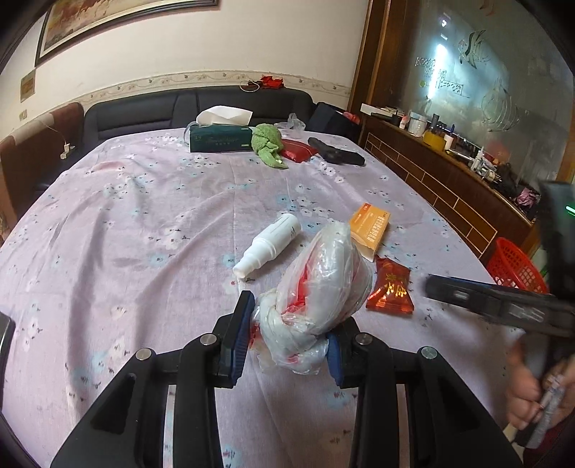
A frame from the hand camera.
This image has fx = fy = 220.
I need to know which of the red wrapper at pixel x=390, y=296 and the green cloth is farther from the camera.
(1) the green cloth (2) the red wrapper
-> (1) the green cloth
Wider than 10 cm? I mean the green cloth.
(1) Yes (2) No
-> (2) No
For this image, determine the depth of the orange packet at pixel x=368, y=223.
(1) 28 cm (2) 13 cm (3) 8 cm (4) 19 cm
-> (1) 28 cm
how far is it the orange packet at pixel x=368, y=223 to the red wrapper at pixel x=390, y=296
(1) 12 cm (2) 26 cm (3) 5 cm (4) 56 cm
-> (1) 12 cm
